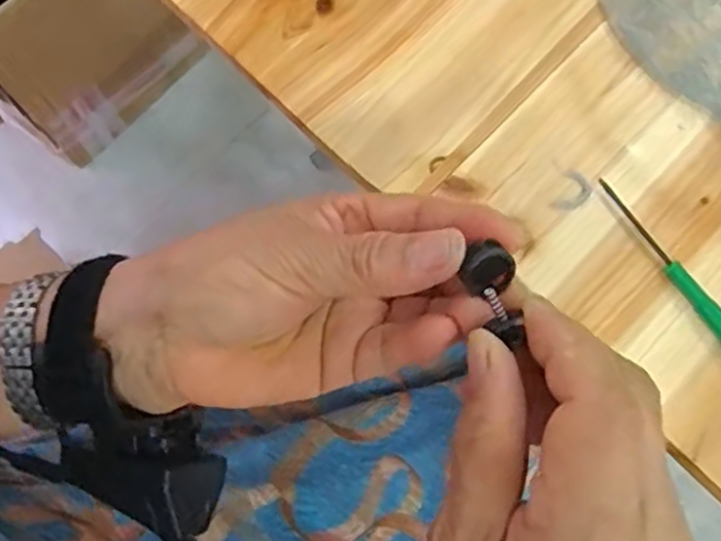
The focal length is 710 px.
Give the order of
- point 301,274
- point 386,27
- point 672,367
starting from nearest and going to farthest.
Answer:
point 301,274, point 672,367, point 386,27

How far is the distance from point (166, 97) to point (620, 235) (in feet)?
3.380

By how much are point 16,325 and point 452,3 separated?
0.255 m

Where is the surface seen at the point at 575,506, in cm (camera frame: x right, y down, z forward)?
(5.1, 5.6, 16.8)

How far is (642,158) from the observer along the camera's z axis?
345mm

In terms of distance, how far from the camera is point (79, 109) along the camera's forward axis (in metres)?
1.032

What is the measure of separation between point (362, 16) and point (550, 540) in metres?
0.272

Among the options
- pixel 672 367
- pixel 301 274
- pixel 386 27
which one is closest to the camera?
pixel 301 274

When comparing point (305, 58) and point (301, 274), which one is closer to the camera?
point (301, 274)

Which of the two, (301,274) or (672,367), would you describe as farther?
(672,367)

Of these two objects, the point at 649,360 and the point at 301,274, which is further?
the point at 649,360

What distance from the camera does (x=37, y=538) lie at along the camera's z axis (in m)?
0.315

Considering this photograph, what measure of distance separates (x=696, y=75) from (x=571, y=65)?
0.060m

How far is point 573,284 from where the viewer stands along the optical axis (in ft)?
1.080

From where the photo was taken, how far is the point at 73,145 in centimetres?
107.6

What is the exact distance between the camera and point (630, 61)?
357 mm

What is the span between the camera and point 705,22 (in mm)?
356

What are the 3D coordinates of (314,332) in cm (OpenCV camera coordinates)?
(-1.7, 2.3, 26.6)

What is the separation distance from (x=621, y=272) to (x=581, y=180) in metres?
0.048

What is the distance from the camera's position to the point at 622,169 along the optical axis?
34.2 cm

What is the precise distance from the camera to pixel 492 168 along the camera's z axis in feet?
1.118

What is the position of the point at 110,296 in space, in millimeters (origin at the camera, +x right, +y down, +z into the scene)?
(-90, 10, 255)

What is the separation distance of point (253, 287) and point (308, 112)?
138mm
